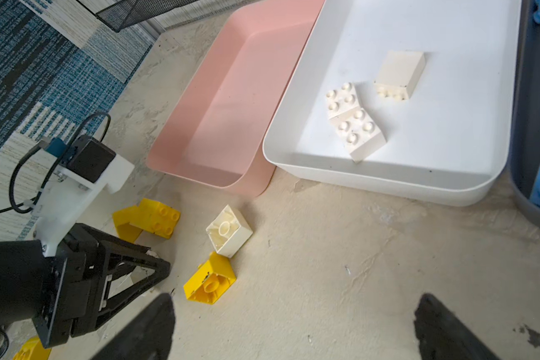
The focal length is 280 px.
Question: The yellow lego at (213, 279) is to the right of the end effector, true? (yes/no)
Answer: No.

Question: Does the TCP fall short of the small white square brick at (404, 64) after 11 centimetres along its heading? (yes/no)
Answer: Yes.

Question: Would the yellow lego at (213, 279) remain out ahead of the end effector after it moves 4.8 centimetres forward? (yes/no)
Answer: Yes.

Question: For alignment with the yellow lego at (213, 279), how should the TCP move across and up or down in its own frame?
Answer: Left by 6.9 centimetres / down by 11.2 centimetres.

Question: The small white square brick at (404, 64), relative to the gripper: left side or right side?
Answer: Right.

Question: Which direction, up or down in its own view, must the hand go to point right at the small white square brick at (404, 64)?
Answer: Up.

